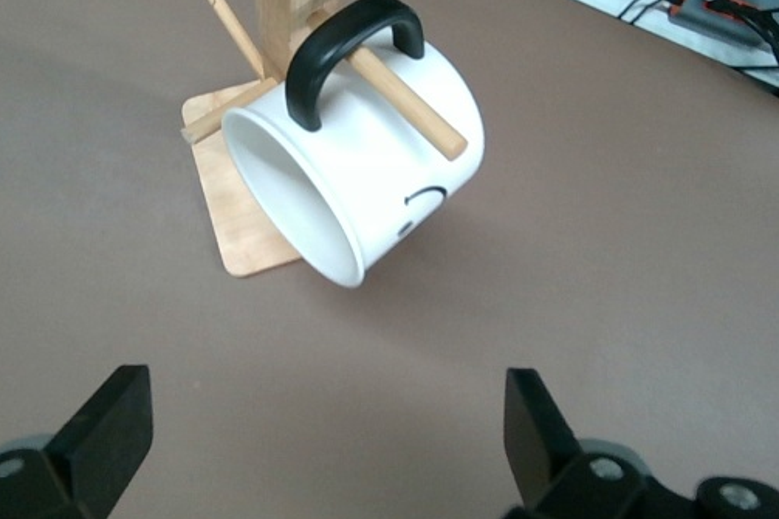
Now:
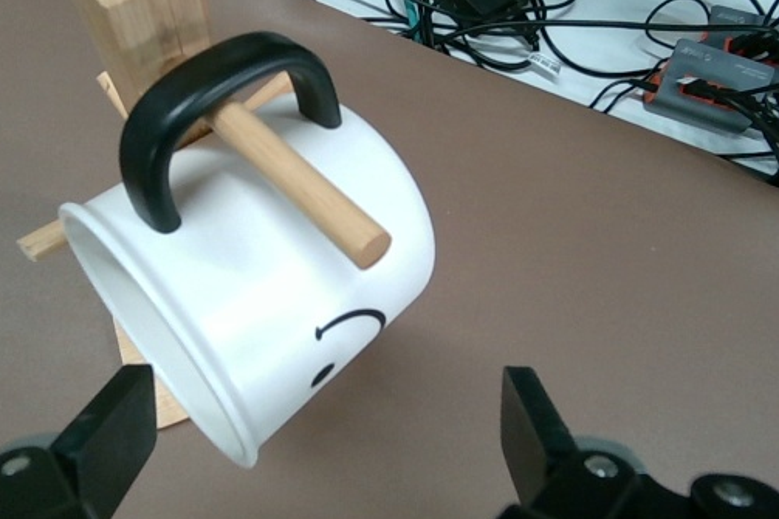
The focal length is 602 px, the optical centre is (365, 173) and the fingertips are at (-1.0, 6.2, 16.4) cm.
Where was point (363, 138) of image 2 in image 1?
[438, 65]
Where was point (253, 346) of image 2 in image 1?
[368, 207]
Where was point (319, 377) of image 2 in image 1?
[403, 229]
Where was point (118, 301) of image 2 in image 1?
[249, 175]
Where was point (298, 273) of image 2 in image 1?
[397, 161]
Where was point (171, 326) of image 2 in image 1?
[318, 189]
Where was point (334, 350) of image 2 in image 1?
[413, 212]
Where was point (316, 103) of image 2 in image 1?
[410, 42]
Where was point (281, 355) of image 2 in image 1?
[382, 212]
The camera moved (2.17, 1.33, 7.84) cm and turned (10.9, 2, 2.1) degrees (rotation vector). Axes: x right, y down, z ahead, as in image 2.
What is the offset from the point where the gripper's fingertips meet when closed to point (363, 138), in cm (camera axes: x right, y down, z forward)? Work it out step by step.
Match in image 1: (438, 65)
Lens distortion: small
With the camera's turn undone = (438, 65) rotated by (-10.9, -2, -2.1) degrees = (414, 179)
Disparity in x = 414 - 363 = 51 px
Pixels from centre = 414 - 365 = 49 px
Depth = (focal length * move right - pixels from centre * move ahead) / disparity = (602 * 2.17 - 49 * 7.84) / 51 = (1306.34 - 384.16) / 51 = 922.18 / 51 = 18.1 cm
Right of the camera = (x - centre x) * depth / focal length = (363 - 365) * 18.1 / 602 = -0.1 cm
Down from the camera = (y - centre y) * depth / focal length = (138 - 173) * 18.1 / 602 = -1.1 cm
From the fingertips = (right, down, depth) - fingertips = (-0.1, -1.1, 18.1) - (-1.0, 6.2, 16.4) = (0.9, -7.3, 1.7) cm
Between the fingers? no
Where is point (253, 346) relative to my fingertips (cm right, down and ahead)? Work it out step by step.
Match in image 1: (368, 207)
Lens distortion: small
With the camera's turn undone = (368, 207) rotated by (-10.9, -2, -2.1) degrees = (350, 325)
Disparity in x = 350 - 253 = 97 px
Pixels from centre = 350 - 365 = -15 px
Depth = (focal length * move right - pixels from centre * move ahead) / disparity = (602 * 2.17 - (-15) * 7.84) / 97 = (1306.34 - (-117.6)) / 97 = 1423.94 / 97 = 14.7 cm
Right of the camera = (x - centre x) * depth / focal length = (253 - 365) * 14.7 / 602 = -2.7 cm
Down from the camera = (y - centre y) * depth / focal length = (346 - 173) * 14.7 / 602 = 4.2 cm
From the fingertips = (right, down, depth) - fingertips = (-2.7, 4.2, 14.7) - (-1.0, 6.2, 16.4) = (-1.7, -2.0, -1.7) cm
Between the fingers? no
